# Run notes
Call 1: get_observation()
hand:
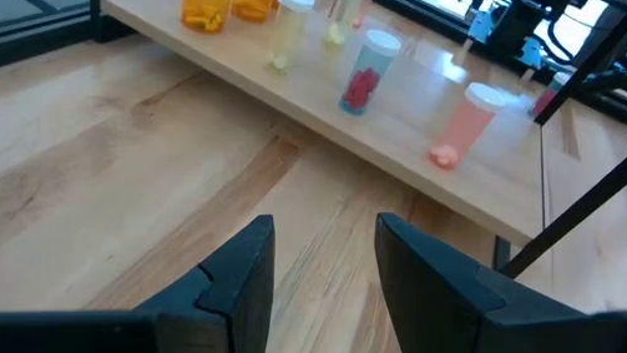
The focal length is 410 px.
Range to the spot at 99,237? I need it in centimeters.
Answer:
22.1 cm
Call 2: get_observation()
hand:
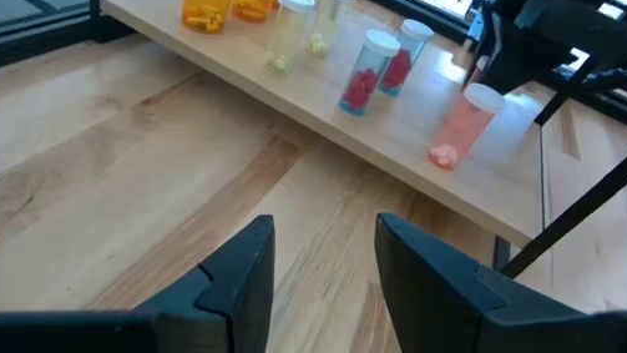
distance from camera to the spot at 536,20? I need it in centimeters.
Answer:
23.4 cm
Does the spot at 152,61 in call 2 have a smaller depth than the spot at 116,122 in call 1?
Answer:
No
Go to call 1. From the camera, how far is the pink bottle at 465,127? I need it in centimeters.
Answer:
28.4 cm
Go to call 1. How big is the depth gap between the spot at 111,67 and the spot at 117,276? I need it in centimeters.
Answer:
12.4 cm
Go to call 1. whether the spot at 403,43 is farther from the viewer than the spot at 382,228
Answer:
Yes
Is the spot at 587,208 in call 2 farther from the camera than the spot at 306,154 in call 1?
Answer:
No
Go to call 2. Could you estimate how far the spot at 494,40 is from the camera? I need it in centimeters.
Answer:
31.6 cm
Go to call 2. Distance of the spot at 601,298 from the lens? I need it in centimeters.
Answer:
32.8 cm
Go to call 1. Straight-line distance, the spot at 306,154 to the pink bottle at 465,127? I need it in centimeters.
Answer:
12.4 cm
